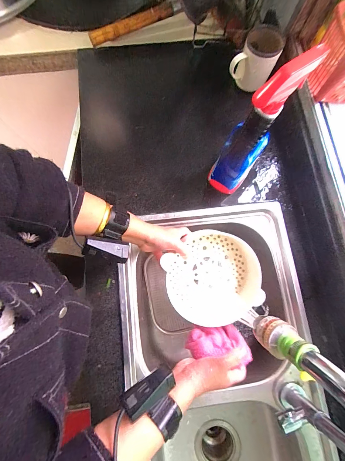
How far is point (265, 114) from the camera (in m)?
0.339
